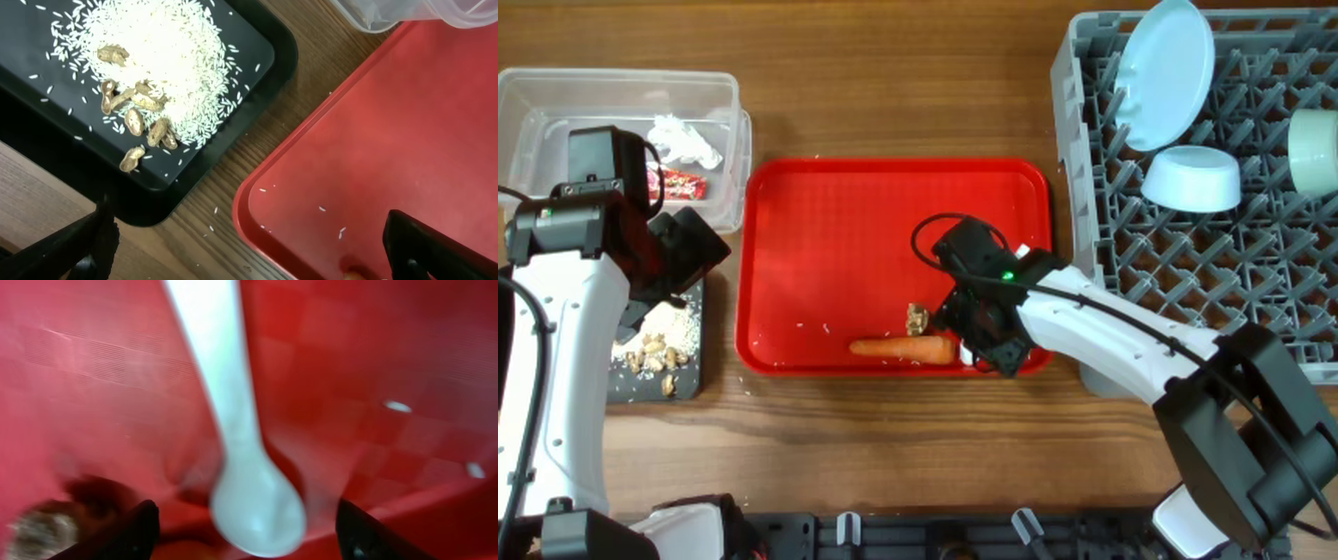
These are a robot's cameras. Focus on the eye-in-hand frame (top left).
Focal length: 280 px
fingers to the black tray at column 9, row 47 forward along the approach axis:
15 centimetres.
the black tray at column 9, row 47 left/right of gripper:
Left.
